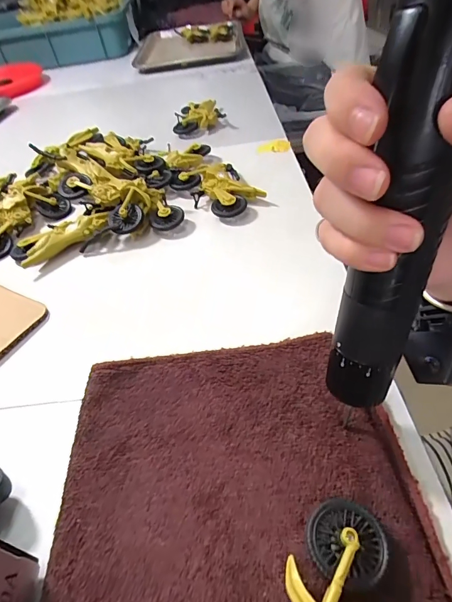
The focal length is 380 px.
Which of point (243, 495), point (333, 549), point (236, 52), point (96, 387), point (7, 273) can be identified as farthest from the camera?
point (236, 52)

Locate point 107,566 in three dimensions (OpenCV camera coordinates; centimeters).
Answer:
(-6.0, 13.5, 19.5)

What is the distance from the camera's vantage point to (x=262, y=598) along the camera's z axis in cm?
18.1

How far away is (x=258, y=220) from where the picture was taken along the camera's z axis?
40.7 cm

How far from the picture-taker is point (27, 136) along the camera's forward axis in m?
0.827

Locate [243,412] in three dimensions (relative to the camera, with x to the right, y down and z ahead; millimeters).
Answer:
(11, 70, 242)

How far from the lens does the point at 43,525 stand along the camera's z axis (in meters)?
0.221

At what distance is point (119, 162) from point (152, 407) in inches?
12.68

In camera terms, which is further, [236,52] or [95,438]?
[236,52]

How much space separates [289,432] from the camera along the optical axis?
23.1 centimetres

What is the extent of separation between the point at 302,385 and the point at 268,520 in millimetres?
83

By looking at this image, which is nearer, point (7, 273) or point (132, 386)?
point (132, 386)

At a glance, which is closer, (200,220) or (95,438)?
(95,438)

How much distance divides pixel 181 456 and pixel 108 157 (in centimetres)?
38.2

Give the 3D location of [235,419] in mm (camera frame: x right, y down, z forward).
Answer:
(6, 74, 240)

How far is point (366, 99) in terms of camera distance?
0.129m

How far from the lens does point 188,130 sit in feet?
1.891

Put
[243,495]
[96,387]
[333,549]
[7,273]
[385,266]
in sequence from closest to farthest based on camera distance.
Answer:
1. [385,266]
2. [333,549]
3. [243,495]
4. [96,387]
5. [7,273]

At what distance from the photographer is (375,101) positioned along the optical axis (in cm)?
12.8

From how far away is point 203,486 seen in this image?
0.219 meters

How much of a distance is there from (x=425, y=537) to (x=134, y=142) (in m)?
0.532

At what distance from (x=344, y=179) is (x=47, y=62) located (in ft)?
3.508

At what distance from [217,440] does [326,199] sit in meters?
0.157
